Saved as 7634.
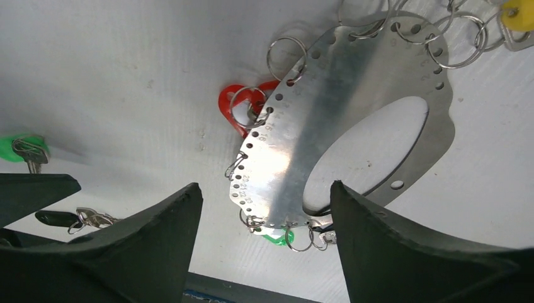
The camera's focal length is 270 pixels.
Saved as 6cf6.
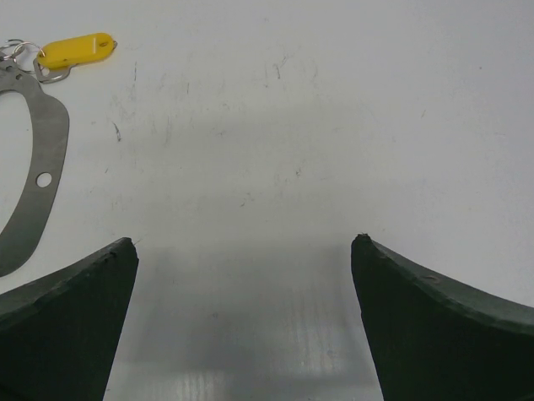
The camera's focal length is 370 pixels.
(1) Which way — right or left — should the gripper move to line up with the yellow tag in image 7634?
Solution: Right
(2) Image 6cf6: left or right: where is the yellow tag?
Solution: Left
